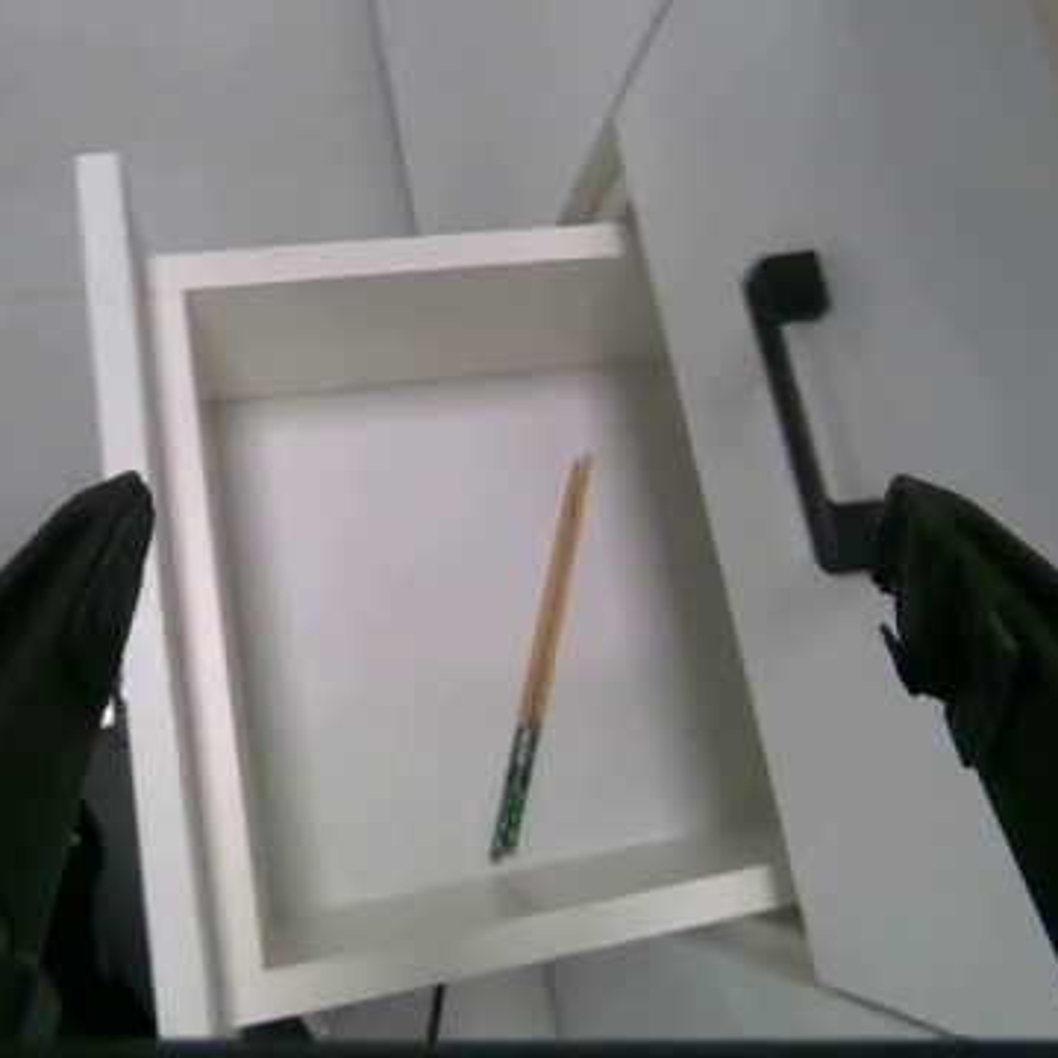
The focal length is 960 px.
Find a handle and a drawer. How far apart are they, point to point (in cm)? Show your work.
Handle: pixel (786, 289), depth: about 30.2 cm
Drawer: pixel (360, 392), depth: about 57.6 cm
Offset in the image plane: about 16.2 cm
Depth offset = 57.6 - 30.2 = 27.4 cm
Total distance = sqrt(offset in the image plane^2 + depth offset^2) = sqrt(16.2^2 + 27.4^2) = 31.8 cm
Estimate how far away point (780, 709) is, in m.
0.360
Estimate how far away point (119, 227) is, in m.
0.401
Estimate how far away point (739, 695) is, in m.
0.554
